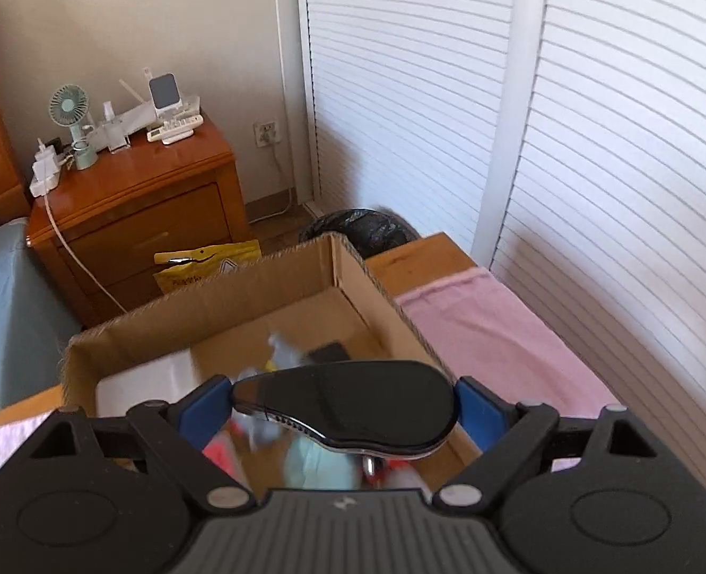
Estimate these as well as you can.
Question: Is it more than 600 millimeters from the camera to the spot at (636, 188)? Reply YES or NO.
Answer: NO

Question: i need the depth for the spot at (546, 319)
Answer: 585 millimeters

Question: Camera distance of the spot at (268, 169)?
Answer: 1253 millimeters

